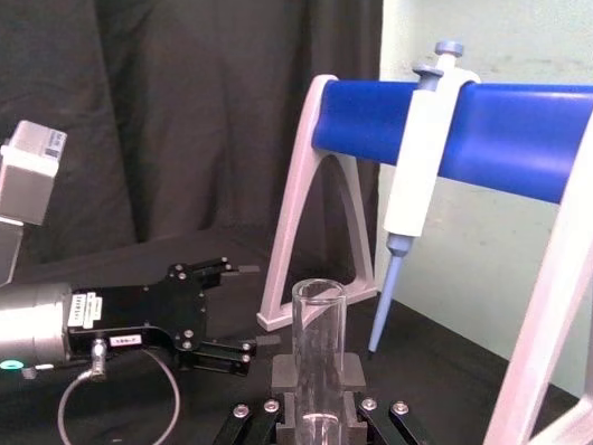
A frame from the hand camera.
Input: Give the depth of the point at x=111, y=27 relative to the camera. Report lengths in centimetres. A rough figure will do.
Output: 62 centimetres.
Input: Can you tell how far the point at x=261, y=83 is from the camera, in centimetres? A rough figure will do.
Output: 77 centimetres.
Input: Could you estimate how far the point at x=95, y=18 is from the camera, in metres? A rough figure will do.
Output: 0.60 metres.
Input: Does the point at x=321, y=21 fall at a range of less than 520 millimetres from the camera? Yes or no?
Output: No.
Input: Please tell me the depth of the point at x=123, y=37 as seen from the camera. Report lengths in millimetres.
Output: 639 millimetres.
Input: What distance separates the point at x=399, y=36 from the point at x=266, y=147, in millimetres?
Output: 320 millimetres.
